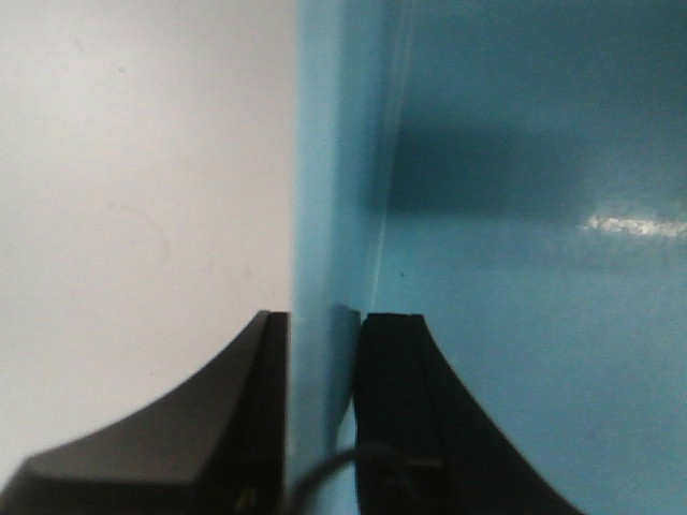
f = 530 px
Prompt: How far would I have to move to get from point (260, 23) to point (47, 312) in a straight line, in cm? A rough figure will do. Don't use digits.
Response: fourteen centimetres

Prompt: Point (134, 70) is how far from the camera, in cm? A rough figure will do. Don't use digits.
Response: nineteen centimetres

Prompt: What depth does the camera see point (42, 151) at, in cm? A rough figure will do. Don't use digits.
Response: twenty centimetres

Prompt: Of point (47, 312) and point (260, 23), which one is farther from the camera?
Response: point (47, 312)

